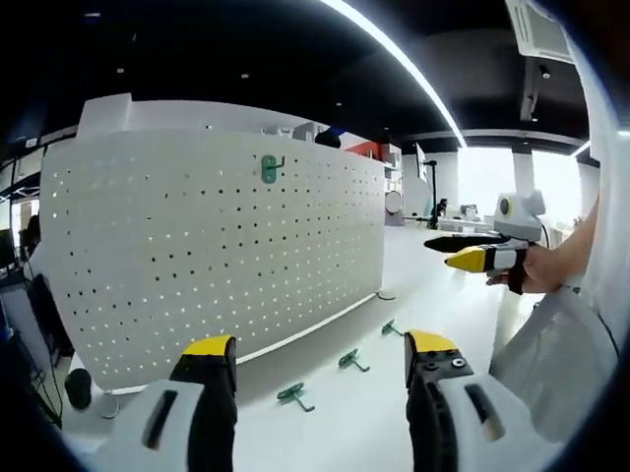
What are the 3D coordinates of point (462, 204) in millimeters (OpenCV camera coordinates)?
(3684, -937, 4353)

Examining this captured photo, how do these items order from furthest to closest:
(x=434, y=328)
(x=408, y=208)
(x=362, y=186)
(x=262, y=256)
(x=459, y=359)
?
(x=408, y=208)
(x=362, y=186)
(x=434, y=328)
(x=262, y=256)
(x=459, y=359)

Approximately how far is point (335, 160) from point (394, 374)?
0.404 meters

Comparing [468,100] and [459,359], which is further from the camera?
[468,100]

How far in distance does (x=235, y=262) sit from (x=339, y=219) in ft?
0.738

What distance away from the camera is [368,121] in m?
3.574

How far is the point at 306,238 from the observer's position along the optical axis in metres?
0.370

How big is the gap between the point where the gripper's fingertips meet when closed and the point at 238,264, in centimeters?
20.0

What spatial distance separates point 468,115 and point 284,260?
15.655 ft

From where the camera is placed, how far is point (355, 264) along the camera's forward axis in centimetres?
48.2

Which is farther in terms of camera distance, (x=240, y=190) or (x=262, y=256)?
(x=262, y=256)

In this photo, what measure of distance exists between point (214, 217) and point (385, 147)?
5.043 meters

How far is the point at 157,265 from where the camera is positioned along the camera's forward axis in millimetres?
206

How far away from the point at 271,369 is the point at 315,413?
11.6 cm

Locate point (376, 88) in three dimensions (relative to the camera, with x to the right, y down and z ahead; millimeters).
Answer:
(904, -2367, 2500)

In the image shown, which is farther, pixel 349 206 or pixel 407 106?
pixel 407 106

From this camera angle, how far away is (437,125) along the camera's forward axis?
11.773ft

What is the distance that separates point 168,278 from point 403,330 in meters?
0.433

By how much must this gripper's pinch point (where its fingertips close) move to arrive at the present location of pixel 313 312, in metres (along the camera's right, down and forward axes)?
(-0.007, 0.096, 0.284)

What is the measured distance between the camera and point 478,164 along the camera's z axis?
3.907 meters

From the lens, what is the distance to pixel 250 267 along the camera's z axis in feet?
0.993

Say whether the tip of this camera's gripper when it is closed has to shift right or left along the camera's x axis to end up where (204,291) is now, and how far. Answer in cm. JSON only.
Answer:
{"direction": "left", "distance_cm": 15.7}

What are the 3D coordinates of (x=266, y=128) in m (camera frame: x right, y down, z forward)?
(-0.769, -1.663, 2.699)

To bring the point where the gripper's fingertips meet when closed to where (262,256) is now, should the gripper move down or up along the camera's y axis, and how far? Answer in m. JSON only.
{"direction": "up", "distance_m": 0.026}

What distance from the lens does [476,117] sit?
9.177 ft

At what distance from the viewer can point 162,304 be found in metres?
0.212

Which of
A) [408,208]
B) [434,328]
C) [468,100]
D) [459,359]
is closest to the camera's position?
[459,359]
